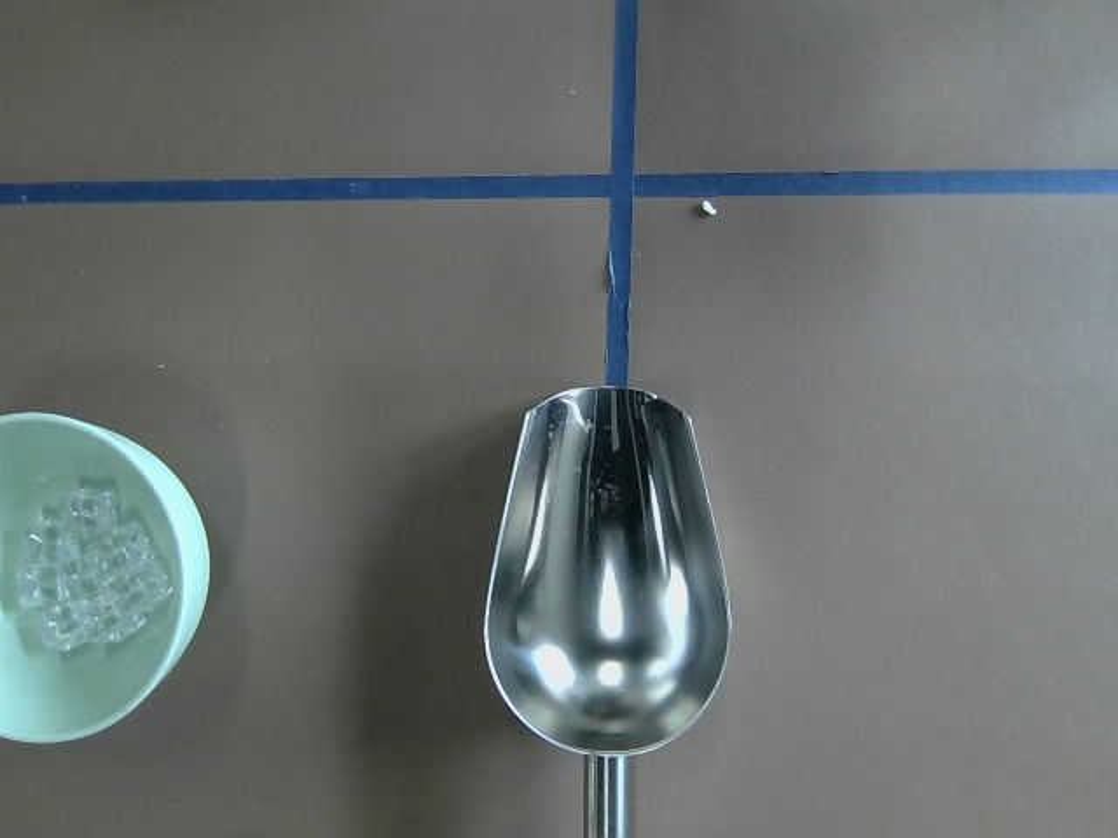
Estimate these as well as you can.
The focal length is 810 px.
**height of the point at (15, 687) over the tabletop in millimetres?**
approx. 24 mm

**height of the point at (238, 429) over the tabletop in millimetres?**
approx. 0 mm

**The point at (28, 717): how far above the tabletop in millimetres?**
approx. 32 mm

